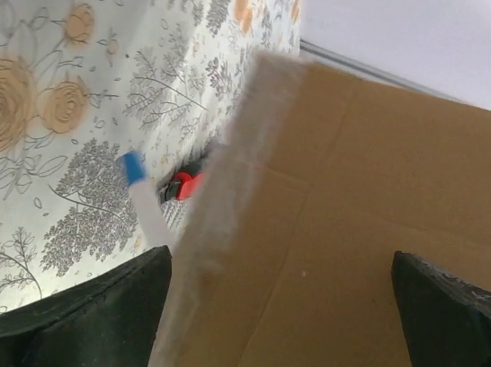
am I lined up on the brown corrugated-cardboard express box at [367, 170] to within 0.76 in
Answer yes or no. no
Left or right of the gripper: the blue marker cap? left
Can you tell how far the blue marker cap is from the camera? 10.8 in
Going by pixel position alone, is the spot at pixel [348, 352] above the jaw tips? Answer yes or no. no
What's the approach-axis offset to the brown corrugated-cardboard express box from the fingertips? 1.2 in
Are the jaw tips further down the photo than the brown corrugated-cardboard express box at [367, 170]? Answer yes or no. yes
